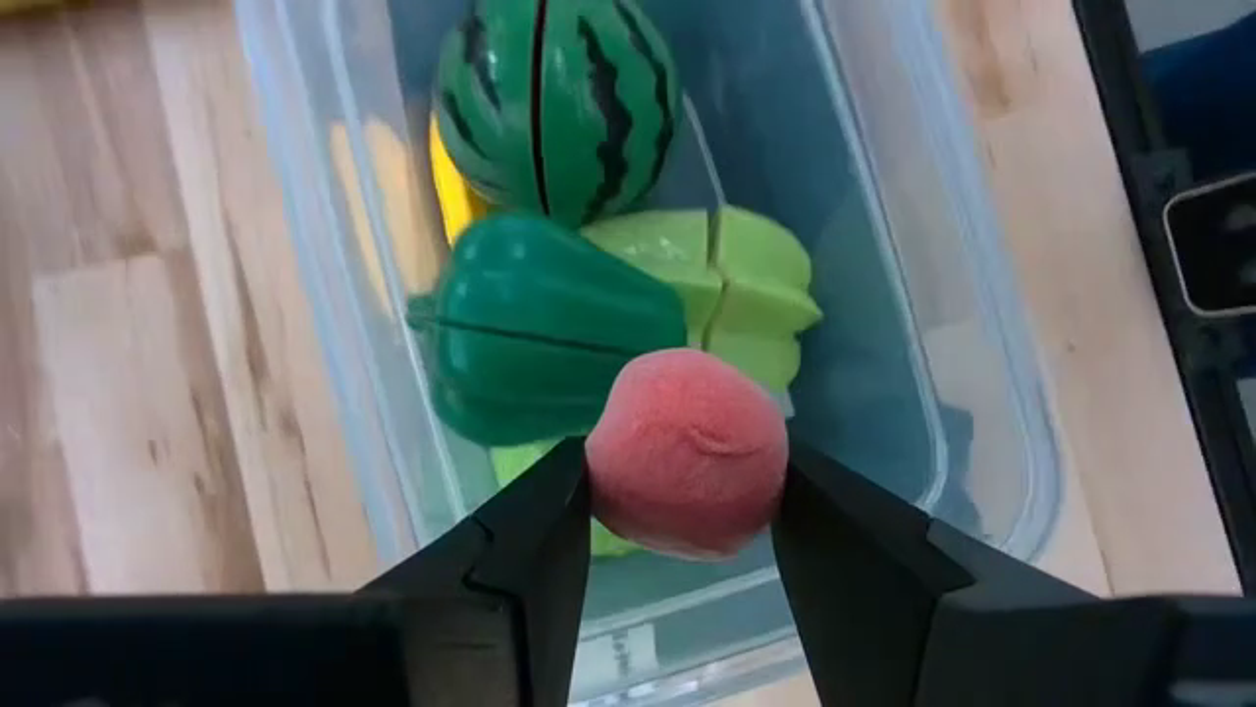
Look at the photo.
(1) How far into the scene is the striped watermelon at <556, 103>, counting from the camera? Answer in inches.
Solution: 5.4
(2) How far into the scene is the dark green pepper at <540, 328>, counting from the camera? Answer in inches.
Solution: 4.7
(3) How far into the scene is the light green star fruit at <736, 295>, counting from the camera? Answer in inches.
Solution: 6.2
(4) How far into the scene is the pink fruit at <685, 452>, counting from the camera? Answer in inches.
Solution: 3.5
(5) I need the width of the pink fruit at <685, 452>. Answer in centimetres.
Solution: 2.9
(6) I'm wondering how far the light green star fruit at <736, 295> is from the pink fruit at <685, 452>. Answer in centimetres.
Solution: 7.6
